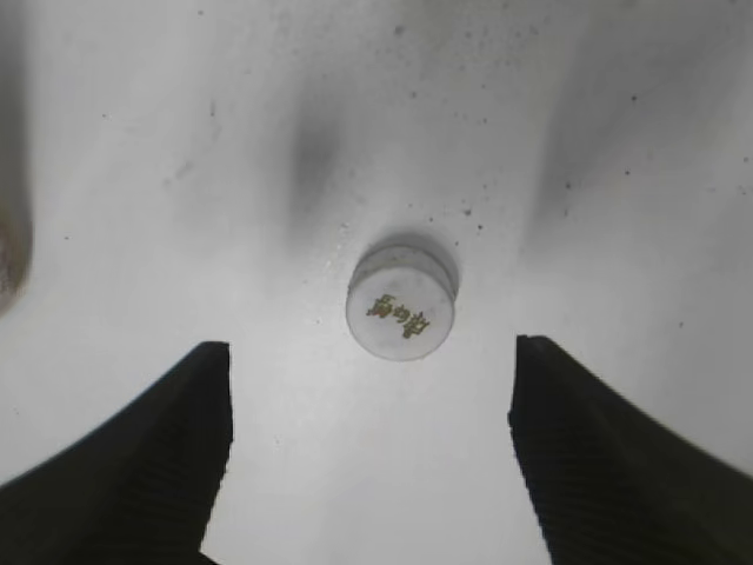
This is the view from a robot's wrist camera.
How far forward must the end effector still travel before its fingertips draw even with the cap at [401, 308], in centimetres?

2.9 cm

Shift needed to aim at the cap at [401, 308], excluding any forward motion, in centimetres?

right: 0.8 cm and up: 0.1 cm

